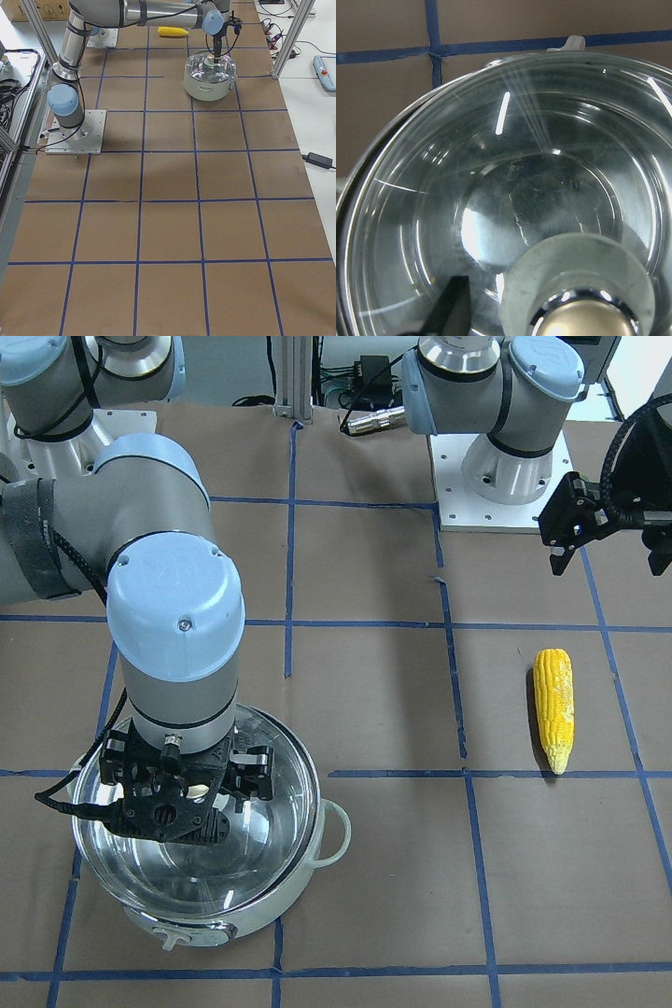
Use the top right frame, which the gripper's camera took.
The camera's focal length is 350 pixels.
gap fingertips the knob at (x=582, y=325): 3.0 cm.
